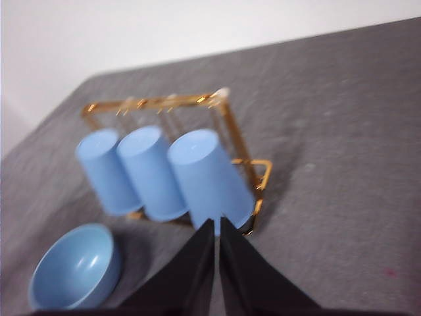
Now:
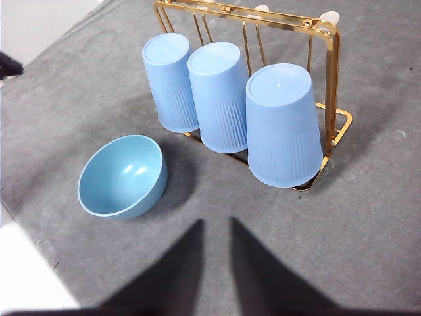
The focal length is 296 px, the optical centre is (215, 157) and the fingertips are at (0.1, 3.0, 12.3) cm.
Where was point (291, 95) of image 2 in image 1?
[205, 150]
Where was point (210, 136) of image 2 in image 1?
[154, 205]
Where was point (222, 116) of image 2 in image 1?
[159, 186]
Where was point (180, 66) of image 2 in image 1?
[113, 155]
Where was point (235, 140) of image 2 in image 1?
[176, 204]
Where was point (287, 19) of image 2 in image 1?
[190, 99]
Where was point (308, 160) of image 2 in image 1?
[239, 203]
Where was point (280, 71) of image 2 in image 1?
[193, 136]
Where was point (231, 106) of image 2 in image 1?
[165, 175]
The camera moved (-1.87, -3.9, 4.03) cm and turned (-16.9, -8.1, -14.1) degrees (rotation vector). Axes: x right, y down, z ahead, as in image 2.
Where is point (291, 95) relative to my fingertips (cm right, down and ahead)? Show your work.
In image 1: (205, 150)
Lens distortion: small
Corrected for the turn = (205, 150) rotated by (16.9, 8.1, 14.1) degrees = (261, 63)
Parallax in y = 63 - 95 = -32 px
Pixels from centre = 63 - 157 = -94 px
Depth = (focal length × move down - pixels from centre × move ahead) / parallax = (296 × (-3.9) - (-94) × 4.03) / (-32) = (-1154.4 - (-378.82)) / (-32) = -775.58 / (-32) = 24.2 cm
Right of the camera = (x - centre x) × depth / focal length = (291 - 215) × 24.2 / 296 = 6.2 cm
Down from the camera = (y - centre y) × depth / focal length = (95 - 157) × 24.2 / 296 = -5.1 cm
From the fingertips = (right, down, depth) - fingertips = (6.2, -5.1, 24.2) - (0.1, 3.0, 12.3) = (6.1, -8.1, 11.9) cm
If I closed now, would that point be between the fingertips? no
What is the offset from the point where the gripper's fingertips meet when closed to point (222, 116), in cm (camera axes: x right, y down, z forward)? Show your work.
In image 1: (159, 186)
Lens distortion: small
Corrected for the turn = (159, 186) rotated by (16.9, 8.1, 14.1) degrees = (206, 89)
Parallax in y = 89 - 116 = -27 px
Pixels from centre = 89 - 157 = -68 px
Depth = (focal length × move down - pixels from centre × move ahead) / parallax = (296 × (-3.9) - (-68) × 4.03) / (-27) = (-1154.4 - (-274.04)) / (-27) = -880.36 / (-27) = 32.6 cm
Right of the camera = (x - centre x) × depth / focal length = (222 - 215) × 32.6 / 296 = 0.8 cm
Down from the camera = (y - centre y) × depth / focal length = (116 - 157) × 32.6 / 296 = -4.5 cm
From the fingertips = (right, down, depth) - fingertips = (0.8, -4.5, 32.6) - (0.1, 3.0, 12.3) = (0.7, -7.5, 20.3) cm
If I closed now, would that point be between the fingertips? no
